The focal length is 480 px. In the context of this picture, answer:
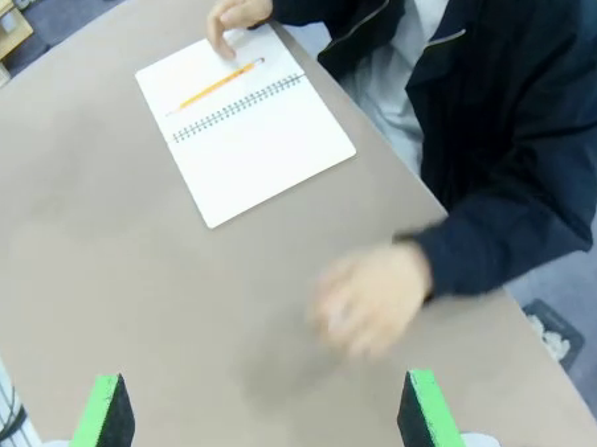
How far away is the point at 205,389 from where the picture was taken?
20.99 inches

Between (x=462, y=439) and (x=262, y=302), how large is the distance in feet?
1.55

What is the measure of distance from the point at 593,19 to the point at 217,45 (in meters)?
0.47

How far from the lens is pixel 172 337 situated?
555 millimetres

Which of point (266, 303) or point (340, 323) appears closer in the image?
point (340, 323)

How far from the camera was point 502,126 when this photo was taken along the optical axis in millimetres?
596

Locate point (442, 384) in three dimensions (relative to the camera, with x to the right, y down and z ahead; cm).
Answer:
(16.7, 18.4, 51.9)

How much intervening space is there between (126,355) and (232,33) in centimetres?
48.0

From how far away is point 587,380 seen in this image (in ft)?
4.31

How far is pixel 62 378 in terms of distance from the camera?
0.55 m

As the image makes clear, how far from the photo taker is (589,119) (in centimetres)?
46.1

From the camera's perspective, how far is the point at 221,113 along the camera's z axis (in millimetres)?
644

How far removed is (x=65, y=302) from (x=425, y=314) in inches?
17.98

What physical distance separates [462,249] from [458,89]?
0.25 metres

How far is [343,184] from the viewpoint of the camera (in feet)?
1.98

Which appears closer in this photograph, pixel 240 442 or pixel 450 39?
pixel 240 442

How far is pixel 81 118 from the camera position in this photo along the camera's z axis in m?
0.66

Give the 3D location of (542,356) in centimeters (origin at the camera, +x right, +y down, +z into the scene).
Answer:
(29.7, 15.6, 52.0)

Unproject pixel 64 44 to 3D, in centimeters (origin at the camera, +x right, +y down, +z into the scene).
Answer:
(-39.6, -31.3, 71.8)

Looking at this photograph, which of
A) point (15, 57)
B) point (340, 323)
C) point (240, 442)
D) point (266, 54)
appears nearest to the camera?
point (340, 323)

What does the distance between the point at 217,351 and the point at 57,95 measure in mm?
476

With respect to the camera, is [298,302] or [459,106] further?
[459,106]

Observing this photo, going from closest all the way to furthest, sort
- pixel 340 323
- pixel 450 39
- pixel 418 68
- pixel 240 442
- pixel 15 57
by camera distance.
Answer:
pixel 340 323
pixel 240 442
pixel 450 39
pixel 418 68
pixel 15 57
